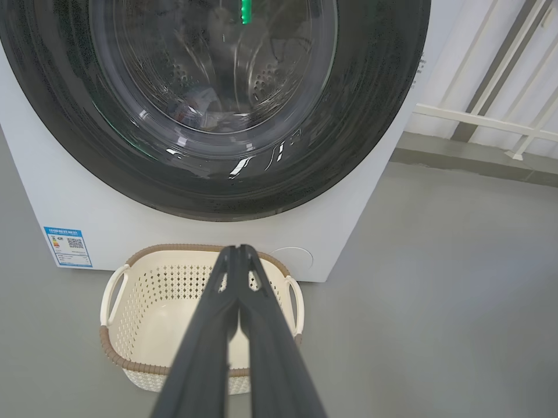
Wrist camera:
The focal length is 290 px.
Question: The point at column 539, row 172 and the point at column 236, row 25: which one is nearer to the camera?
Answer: point at column 236, row 25

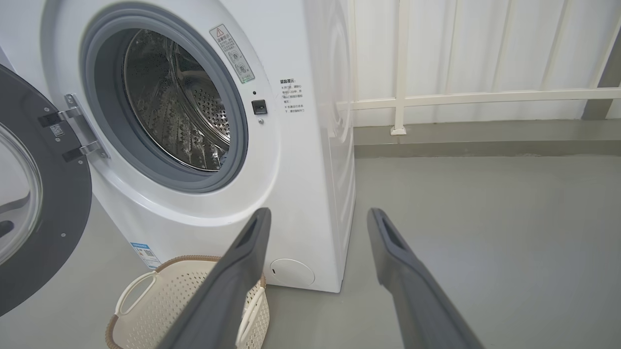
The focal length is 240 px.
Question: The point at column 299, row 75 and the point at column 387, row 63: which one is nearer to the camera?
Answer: point at column 299, row 75

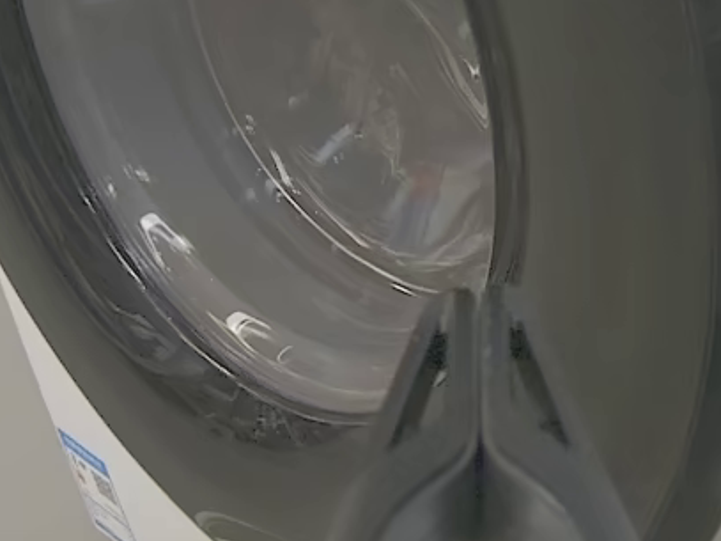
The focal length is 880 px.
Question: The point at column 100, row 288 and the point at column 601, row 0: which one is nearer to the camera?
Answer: point at column 601, row 0

